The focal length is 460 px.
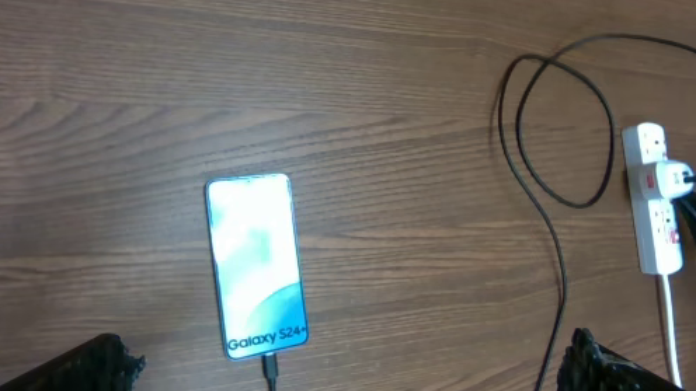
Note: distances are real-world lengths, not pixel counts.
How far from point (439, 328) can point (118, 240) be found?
32.4 cm

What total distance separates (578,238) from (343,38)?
386 mm

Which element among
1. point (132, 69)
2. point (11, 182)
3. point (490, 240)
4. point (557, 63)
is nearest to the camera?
point (11, 182)

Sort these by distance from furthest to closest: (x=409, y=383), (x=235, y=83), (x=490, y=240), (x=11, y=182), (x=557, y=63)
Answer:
(x=557, y=63), (x=490, y=240), (x=409, y=383), (x=235, y=83), (x=11, y=182)

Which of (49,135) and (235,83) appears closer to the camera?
(49,135)

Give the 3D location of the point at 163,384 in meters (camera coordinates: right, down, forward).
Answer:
(-0.152, 0.156, 0.374)

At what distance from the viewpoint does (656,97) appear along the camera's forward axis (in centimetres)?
67.4

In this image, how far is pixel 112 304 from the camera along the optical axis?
0.366 metres

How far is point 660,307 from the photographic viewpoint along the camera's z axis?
62.9 centimetres

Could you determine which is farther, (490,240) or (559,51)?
(559,51)

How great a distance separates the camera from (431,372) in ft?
1.556

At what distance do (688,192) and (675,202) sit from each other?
6.9cm

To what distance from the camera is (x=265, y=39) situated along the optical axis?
1.445 ft

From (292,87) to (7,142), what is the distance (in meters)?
0.238

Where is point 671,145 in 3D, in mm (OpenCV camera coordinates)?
(488, -76, 678)

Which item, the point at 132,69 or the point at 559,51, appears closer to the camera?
the point at 132,69

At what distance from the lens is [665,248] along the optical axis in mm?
608

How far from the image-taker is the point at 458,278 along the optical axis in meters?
0.500

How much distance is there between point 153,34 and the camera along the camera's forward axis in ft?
1.313

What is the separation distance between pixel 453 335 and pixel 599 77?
0.417 meters

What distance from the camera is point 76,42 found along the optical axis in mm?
376

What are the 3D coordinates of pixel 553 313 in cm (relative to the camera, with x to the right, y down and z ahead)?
(25.1, 14.4, 55.0)

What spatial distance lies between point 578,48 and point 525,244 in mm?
288
